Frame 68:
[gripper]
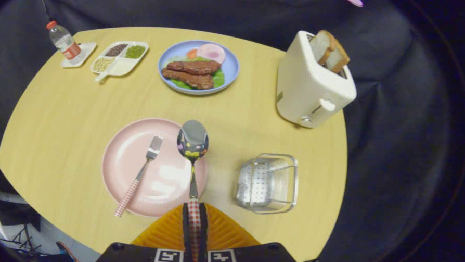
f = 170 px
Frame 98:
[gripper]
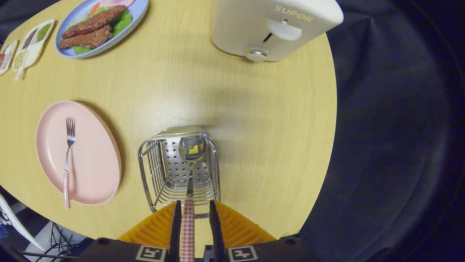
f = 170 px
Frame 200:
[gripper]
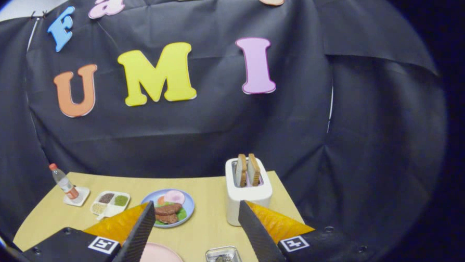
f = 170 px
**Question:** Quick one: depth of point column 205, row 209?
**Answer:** 52.4 cm

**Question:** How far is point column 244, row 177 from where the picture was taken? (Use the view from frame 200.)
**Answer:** 46.4 cm

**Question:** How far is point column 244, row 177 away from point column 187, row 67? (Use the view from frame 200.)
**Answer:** 54.2 cm

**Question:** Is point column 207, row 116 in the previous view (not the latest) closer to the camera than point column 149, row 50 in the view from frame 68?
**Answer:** yes

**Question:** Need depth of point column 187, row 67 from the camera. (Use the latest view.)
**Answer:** 64.8 cm

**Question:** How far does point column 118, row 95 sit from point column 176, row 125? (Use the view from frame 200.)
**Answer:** 33.0 cm

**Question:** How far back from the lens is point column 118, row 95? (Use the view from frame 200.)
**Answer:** 61.9 cm

